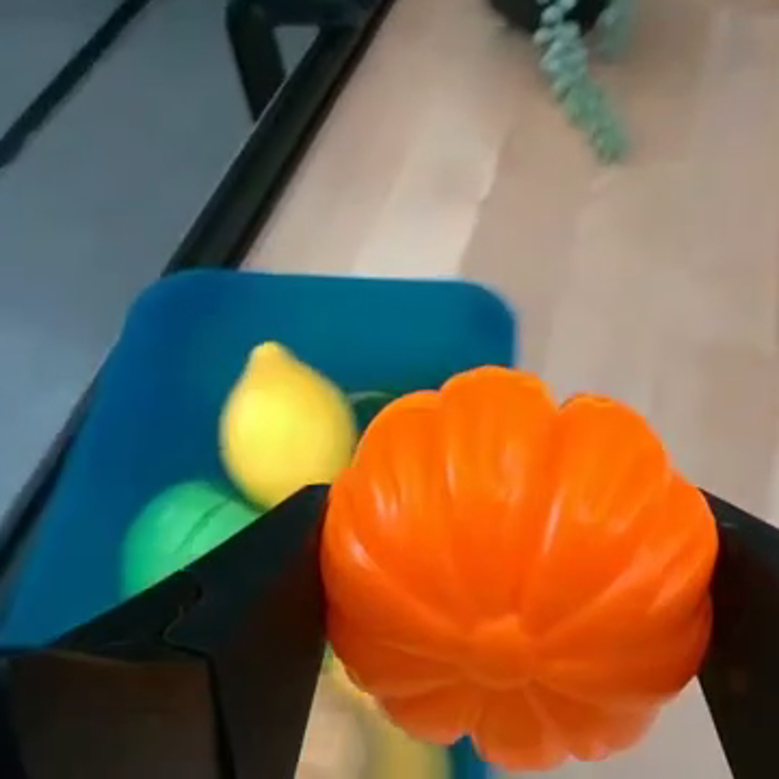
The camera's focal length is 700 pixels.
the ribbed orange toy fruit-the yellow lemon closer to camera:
ribbed orange toy fruit
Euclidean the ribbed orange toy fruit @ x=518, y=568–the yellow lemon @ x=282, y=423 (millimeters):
158
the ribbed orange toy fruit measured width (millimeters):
47
